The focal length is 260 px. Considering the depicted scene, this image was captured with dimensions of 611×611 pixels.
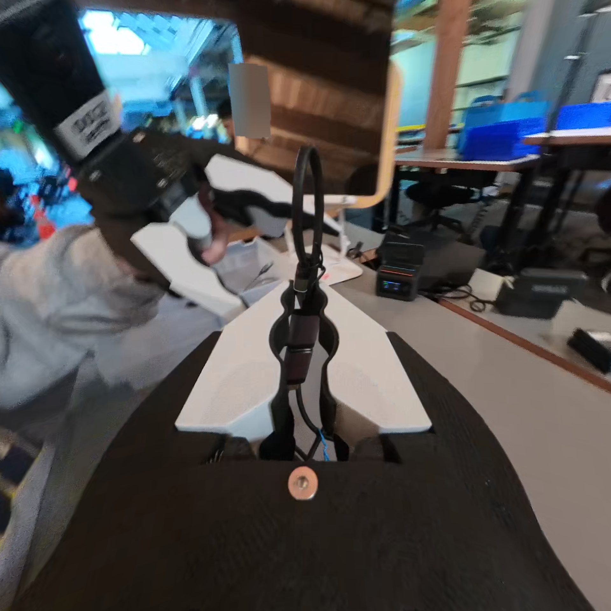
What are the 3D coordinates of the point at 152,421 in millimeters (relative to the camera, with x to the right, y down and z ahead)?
(-39, 30, 65)

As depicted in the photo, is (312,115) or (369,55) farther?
(312,115)

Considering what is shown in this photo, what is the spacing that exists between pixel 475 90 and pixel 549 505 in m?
4.647

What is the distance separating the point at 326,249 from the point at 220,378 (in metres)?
0.649

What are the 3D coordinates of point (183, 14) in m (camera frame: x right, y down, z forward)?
(-2.121, -5.038, 4.443)

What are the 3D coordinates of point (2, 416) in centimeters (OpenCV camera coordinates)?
(-38.5, 14.0, 32.5)

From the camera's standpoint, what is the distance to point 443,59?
2.136m

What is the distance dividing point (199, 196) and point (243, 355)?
15.7 cm

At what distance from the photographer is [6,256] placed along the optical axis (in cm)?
24.8

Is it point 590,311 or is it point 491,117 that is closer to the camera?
point 590,311

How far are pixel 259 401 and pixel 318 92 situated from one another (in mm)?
579

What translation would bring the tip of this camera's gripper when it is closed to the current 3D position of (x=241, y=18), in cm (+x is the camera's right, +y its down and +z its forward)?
(-12.1, -52.8, 33.0)

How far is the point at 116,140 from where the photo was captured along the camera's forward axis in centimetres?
16.7

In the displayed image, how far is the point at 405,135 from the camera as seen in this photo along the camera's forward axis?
3.979 meters

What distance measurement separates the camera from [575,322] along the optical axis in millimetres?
397

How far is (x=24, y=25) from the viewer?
96 millimetres

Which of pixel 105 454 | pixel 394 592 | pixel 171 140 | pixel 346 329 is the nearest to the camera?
pixel 394 592

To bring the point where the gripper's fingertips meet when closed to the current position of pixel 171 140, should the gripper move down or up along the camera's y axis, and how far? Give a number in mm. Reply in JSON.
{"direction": "up", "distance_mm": 98}

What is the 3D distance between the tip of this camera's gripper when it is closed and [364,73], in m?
0.479

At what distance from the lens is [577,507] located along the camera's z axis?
21.6cm

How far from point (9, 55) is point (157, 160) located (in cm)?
7.1

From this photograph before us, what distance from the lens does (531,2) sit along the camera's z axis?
248.6 centimetres

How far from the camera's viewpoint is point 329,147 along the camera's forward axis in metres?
0.487

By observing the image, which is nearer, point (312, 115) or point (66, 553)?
point (66, 553)

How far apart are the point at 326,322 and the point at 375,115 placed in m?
0.488

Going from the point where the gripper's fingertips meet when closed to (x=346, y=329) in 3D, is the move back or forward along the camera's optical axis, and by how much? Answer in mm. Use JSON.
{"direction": "back", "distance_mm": 57}

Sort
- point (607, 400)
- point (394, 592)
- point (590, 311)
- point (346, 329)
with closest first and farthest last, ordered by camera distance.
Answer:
point (394, 592) < point (346, 329) < point (607, 400) < point (590, 311)
